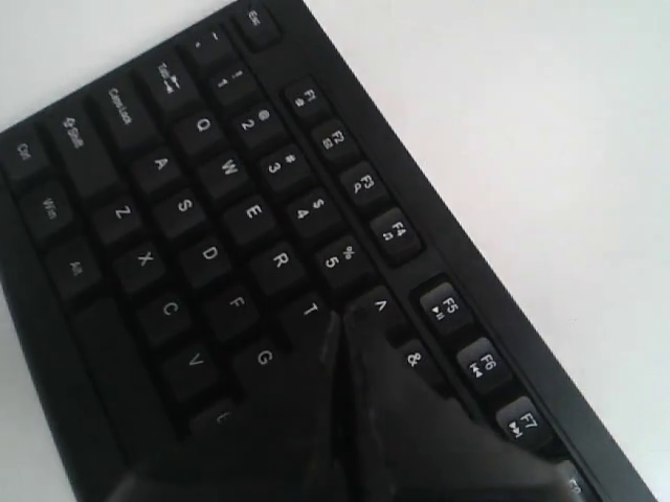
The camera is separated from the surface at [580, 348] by 17.0 cm.
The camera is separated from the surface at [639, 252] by 17.8 cm.
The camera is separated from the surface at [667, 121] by 19.1 cm.
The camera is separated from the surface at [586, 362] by 16.8 cm.
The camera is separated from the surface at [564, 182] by 18.5 cm.
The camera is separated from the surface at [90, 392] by 16.1 cm.
